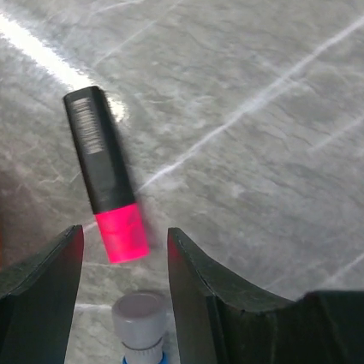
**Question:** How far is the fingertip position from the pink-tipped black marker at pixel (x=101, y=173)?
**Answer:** It measures 5.8 cm.

